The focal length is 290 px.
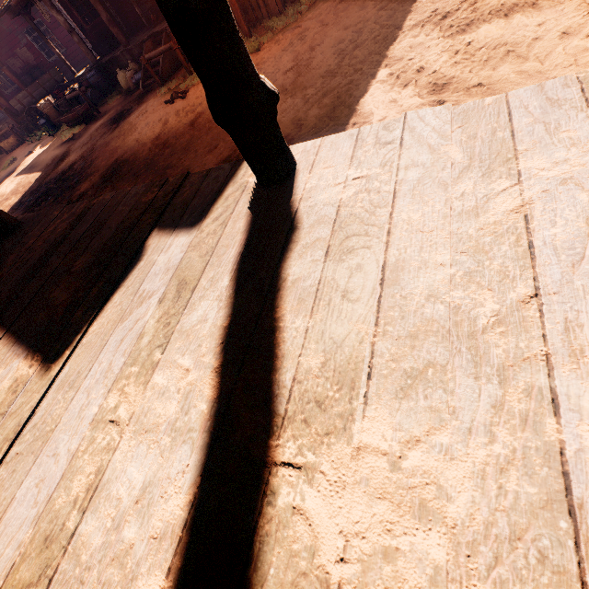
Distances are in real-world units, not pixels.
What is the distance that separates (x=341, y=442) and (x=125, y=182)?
22.5 ft

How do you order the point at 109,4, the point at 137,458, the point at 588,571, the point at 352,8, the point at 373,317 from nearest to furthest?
the point at 588,571 < the point at 373,317 < the point at 137,458 < the point at 352,8 < the point at 109,4

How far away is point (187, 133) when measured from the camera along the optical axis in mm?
6168

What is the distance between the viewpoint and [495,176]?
1235mm

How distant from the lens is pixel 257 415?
1.06 meters

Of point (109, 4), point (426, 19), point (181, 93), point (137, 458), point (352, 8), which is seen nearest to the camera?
point (137, 458)

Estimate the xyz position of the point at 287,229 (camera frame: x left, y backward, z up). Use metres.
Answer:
(0.04, -1.57, 0.35)

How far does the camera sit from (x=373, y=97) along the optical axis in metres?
3.92

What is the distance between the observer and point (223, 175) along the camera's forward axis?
88.2 inches

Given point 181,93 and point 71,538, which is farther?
point 181,93

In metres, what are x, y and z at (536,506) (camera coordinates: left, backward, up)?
(-0.56, -0.68, -0.49)

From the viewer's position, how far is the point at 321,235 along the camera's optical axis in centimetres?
144

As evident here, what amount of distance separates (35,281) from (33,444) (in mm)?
1673

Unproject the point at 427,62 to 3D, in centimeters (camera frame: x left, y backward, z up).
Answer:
(-173, -383, 302)

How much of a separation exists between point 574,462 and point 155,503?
1241 mm

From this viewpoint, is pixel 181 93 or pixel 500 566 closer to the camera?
pixel 500 566

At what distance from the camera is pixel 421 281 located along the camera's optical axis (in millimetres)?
1096

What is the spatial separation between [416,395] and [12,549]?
5.50 feet

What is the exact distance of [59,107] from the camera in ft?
42.5

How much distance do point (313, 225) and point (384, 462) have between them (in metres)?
1.08

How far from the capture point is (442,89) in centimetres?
341

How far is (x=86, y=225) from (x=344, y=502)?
10.3 feet

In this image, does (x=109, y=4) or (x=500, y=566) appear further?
(x=109, y=4)
